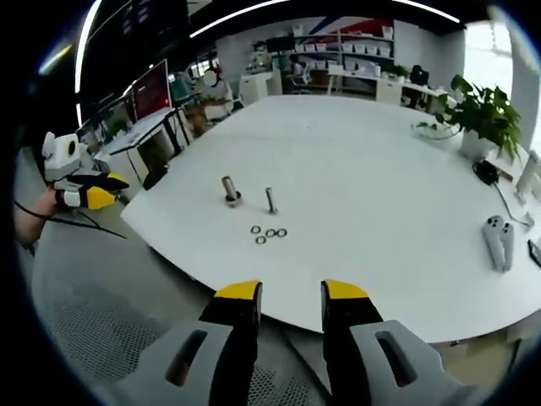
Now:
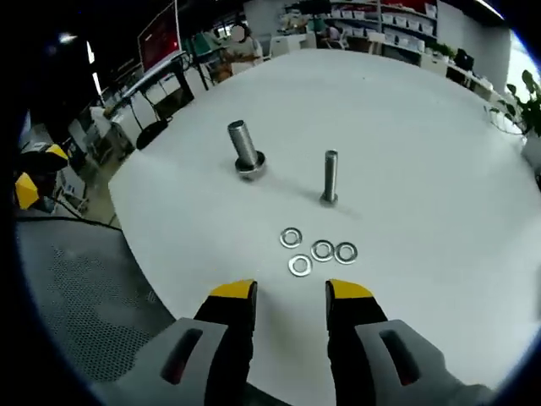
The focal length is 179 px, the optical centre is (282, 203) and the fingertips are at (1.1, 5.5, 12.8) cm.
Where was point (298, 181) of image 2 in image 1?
[259, 204]
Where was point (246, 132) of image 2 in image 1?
[230, 181]
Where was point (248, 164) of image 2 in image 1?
[232, 198]
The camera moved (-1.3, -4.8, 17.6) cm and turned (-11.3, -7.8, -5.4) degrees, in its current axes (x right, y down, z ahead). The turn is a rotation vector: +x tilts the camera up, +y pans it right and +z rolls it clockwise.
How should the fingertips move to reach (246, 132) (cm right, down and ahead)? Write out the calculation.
Same point in image 1: (230, 181)
Lens distortion: too large to triangulate
Estimated depth ≈ 16.3 cm
Right of the camera ≈ -3.6 cm
Down from the camera ≈ -6.9 cm
From the fingertips = (right, down, depth) - fingertips = (-3.6, -6.9, 16.3) - (1.1, 5.5, 12.8) = (-4.7, -12.4, 3.5) cm
Between the fingers? no
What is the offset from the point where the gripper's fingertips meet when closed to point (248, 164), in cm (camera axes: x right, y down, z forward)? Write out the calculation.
Same point in image 1: (232, 198)
Lens distortion: too large to triangulate
Estimated depth ≈ 18.8 cm
Right of the camera ≈ -3.8 cm
Down from the camera ≈ -4.2 cm
From the fingertips = (right, down, depth) - fingertips = (-3.8, -4.2, 18.8) - (1.1, 5.5, 12.8) = (-4.9, -9.7, 6.0) cm
Between the fingers? no
